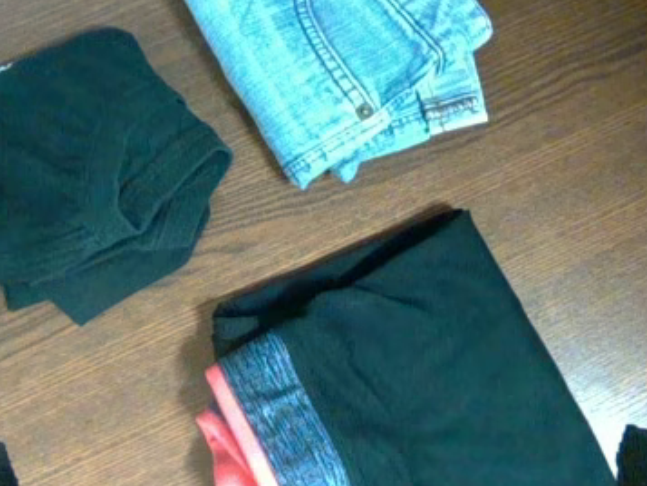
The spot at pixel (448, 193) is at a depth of 38.2 cm.
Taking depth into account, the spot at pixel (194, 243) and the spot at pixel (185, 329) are 5.2 cm apart.
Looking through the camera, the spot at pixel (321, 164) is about 34.7 cm away.
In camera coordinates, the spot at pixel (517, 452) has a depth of 33.5 cm.
